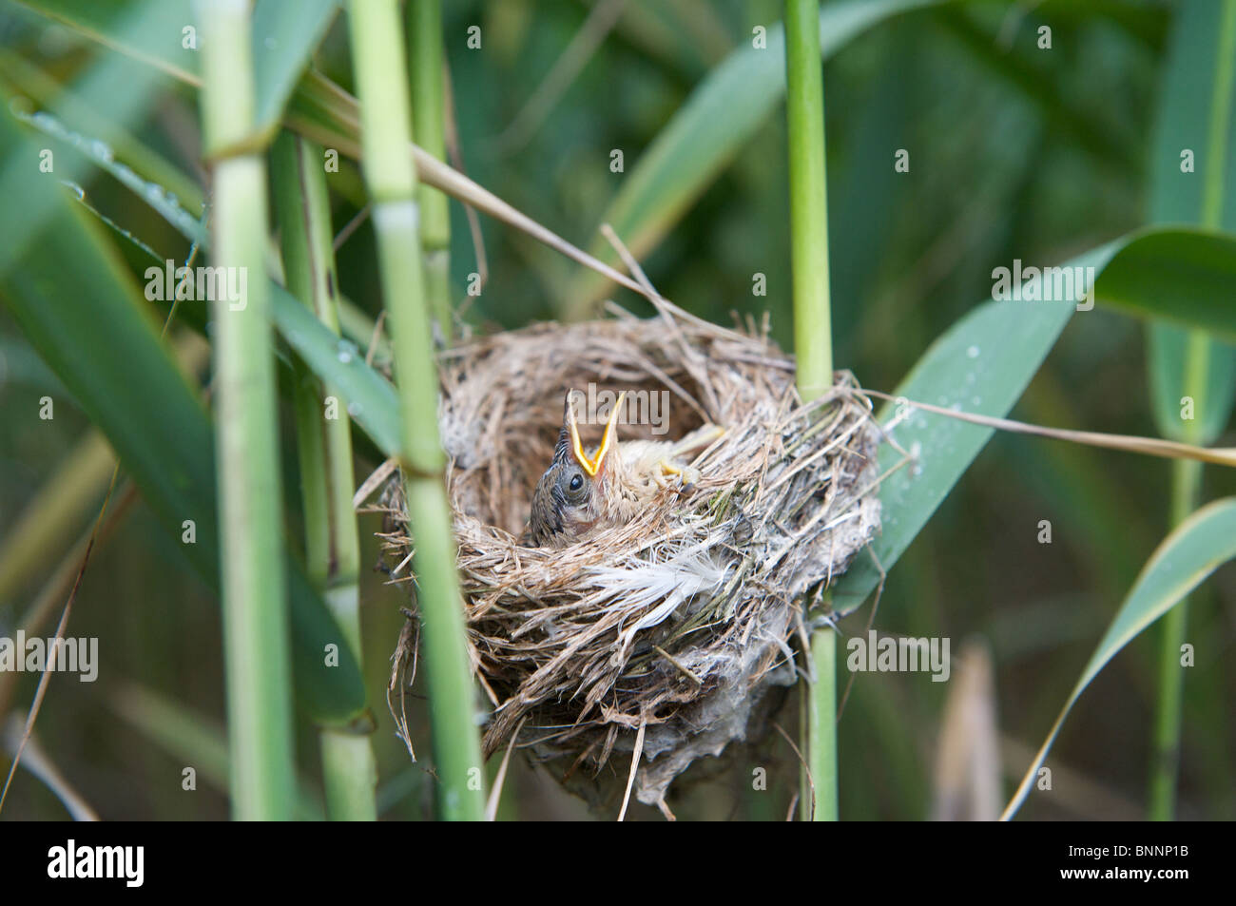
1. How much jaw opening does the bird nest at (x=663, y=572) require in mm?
about 88mm
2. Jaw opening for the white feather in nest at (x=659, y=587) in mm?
about 10mm
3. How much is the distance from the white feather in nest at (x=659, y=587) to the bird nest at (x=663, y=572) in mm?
about 3mm
